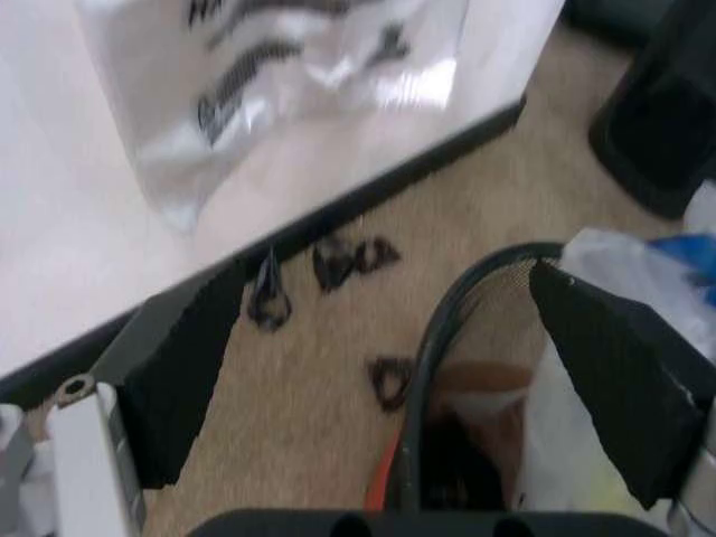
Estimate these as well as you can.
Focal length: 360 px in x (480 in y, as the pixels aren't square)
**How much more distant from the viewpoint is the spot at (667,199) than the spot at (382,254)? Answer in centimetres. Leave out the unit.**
9.2

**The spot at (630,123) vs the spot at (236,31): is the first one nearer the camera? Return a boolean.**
false

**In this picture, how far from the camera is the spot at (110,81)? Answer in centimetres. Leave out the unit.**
19.1

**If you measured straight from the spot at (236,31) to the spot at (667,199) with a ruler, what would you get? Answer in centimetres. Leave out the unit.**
74.3

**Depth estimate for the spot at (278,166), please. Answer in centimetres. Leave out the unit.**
40.1

